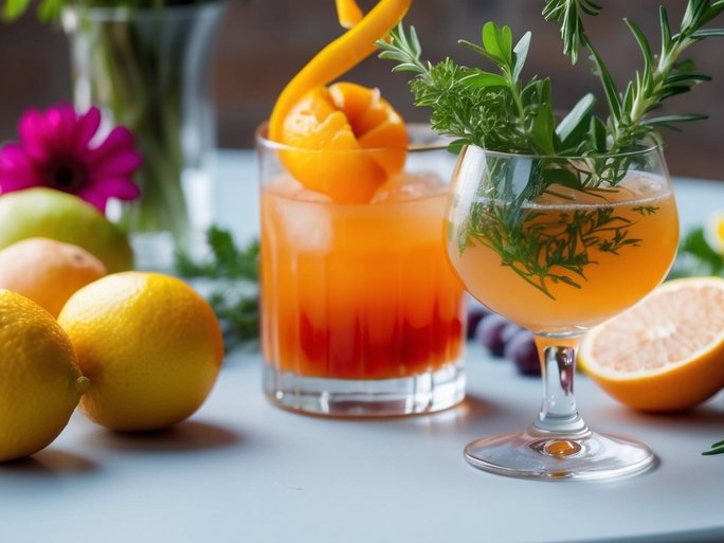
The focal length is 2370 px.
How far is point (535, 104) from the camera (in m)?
1.018
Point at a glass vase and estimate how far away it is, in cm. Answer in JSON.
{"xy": [156, 114], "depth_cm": 135.8}
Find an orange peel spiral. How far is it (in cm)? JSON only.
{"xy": [347, 112], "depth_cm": 108.7}
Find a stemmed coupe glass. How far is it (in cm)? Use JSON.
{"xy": [560, 279], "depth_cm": 99.3}
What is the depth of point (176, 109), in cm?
136.5
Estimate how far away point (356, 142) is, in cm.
107.2
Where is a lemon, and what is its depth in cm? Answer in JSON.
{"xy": [143, 349], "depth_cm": 102.8}
